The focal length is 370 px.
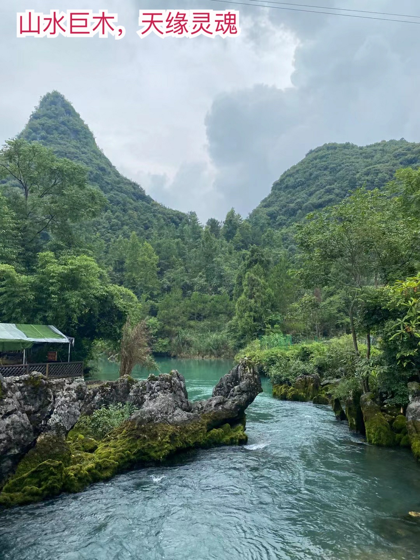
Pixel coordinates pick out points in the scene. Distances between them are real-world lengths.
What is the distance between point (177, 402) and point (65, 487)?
457cm

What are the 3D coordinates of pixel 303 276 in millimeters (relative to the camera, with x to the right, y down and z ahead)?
(4136, -146, 16438)

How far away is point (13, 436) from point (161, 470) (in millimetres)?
3887

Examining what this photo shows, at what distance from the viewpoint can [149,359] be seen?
26.4m

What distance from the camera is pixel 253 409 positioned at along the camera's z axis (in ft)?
59.7

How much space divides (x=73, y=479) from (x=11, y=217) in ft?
78.2

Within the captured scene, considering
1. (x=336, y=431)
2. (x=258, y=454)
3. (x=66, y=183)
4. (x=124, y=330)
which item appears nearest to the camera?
(x=258, y=454)

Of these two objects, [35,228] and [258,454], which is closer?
[258,454]

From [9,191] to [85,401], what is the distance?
24.1m

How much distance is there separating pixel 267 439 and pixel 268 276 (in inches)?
1523

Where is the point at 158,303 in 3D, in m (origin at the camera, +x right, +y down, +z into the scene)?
(-8.21, 3.78, 59.69)

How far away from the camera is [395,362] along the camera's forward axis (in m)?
11.7

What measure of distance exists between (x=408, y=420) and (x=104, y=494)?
846 cm

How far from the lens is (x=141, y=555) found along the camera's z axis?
5875 millimetres

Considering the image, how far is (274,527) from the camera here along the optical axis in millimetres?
6754

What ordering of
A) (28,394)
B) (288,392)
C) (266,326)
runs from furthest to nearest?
(266,326), (288,392), (28,394)

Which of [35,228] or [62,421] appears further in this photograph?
[35,228]

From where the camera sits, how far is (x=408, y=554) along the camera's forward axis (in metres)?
5.68

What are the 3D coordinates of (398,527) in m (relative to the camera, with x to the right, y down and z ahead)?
(3.33, 4.38, 6.59)

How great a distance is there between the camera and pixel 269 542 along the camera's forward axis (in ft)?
20.6

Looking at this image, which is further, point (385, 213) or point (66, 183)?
point (66, 183)

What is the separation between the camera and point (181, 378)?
13133 millimetres

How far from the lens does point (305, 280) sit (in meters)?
16.5
